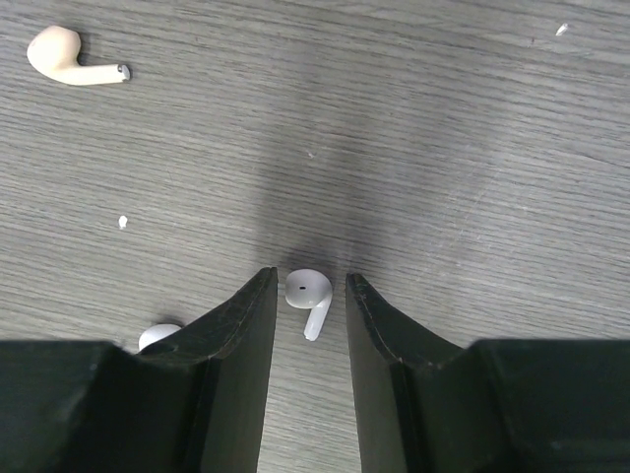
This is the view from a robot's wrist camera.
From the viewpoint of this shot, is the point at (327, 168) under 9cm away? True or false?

false

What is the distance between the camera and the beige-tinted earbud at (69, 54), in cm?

approx. 13.2cm

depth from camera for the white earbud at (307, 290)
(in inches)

approx. 5.8in

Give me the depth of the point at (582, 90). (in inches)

approx. 5.0in

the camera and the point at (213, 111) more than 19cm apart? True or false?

false

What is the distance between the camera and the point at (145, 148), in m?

approx. 0.146m

